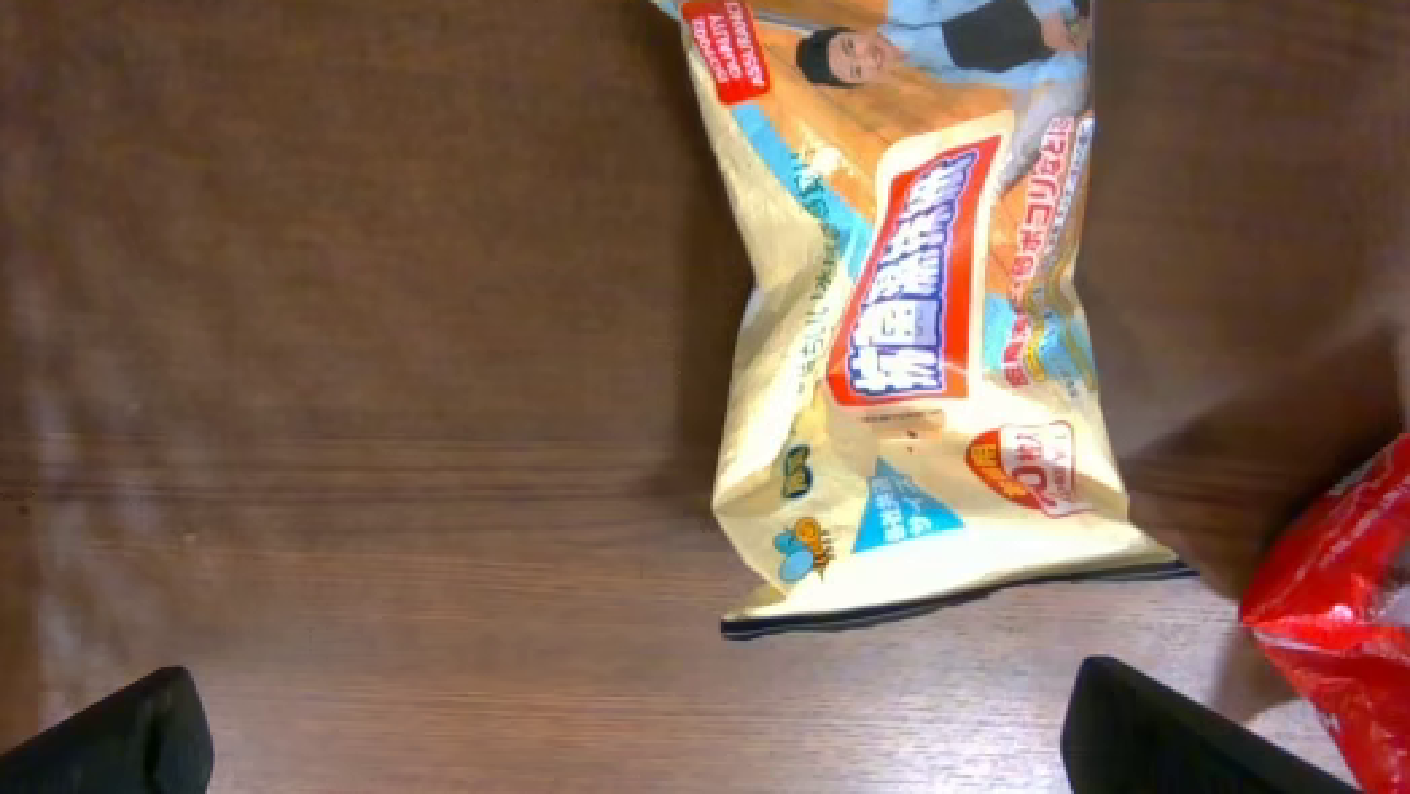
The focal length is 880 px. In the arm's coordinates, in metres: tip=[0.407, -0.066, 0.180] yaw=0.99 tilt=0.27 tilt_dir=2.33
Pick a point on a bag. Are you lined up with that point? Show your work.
Bag: pixel (1373, 601)
Where the gripper would land: (604, 394)
Error right in the picture ≈ 0.253 m
Error up in the picture ≈ -0.065 m
Picture right, in the arm's axes = (cos(yaw), sin(yaw)) = (cos(0.99), sin(0.99)) = (0.549, 0.836)
Picture up, in the arm's axes = (-sin(yaw), cos(yaw)) = (-0.836, 0.549)
Move = error right × picture right + error up × picture up = 0.253 × (0.549, 0.836) + (-0.065) × (-0.836, 0.549) = (0.193, 0.176) m
Goal = tip + move = (0.407, -0.066) + (0.193, 0.176) = (0.600, 0.110) m
Distance to move = √(0.193² + 0.176²) = 0.261 m
Lined up (within 0.02 m)? 0.261 ≥ 0.02, so no
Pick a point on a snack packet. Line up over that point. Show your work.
Snack packet: pixel (918, 491)
Where the gripper would land: (604, 394)
Error right in the picture ≈ 0.090 m
Error up in the picture ≈ -0.021 m
Picture right, in the arm's axes = (cos(yaw), sin(yaw)) = (cos(0.99), sin(0.99)) = (0.549, 0.836)
Picture up, in the arm's axes = (-sin(yaw), cos(yaw)) = (-0.836, 0.549)
Move = error right × picture right + error up × picture up = 0.090 × (0.549, 0.836) + (-0.021) × (-0.836, 0.549) = (0.067, 0.064) m
Goal = tip + move = (0.407, -0.066) + (0.067, 0.064) = (0.474, -0.002) m
Distance to move = √(0.067² + 0.064²) = 0.093 m
Lined up before the move (within 0.02 m)? 0.093 ≥ 0.02, so no
